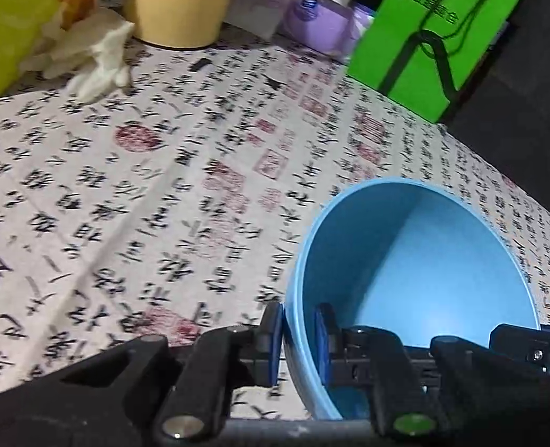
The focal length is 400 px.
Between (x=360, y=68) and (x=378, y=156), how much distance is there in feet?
0.68

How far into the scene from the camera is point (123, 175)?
32.0 cm

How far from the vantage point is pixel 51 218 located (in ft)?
0.88

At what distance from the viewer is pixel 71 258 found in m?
0.26

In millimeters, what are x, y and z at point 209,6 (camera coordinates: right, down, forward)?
(-89, -281, 456)

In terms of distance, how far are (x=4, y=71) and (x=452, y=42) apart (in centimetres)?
60.5

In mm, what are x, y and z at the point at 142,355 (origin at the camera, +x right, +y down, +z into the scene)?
(-30, 30, 82)

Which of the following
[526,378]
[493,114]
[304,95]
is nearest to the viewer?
[526,378]

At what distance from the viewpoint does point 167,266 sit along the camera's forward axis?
0.28 m

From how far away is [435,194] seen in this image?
0.21 m

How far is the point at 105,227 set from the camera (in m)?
0.28

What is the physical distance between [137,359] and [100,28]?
1.436ft

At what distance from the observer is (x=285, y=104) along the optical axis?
0.48m

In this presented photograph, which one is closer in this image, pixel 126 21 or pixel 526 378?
pixel 526 378

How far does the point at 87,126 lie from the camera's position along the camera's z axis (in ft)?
1.11

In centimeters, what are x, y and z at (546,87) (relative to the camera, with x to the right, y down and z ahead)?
(43.4, -21.9, 49.9)

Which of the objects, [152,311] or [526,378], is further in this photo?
[152,311]

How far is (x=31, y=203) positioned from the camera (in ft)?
0.88

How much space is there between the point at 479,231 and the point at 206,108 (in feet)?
1.02

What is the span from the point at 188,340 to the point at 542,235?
57.1cm

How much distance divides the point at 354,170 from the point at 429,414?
0.40 metres

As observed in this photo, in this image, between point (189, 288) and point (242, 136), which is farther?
point (242, 136)

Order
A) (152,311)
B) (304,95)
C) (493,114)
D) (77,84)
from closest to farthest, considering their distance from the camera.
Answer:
(152,311), (77,84), (304,95), (493,114)
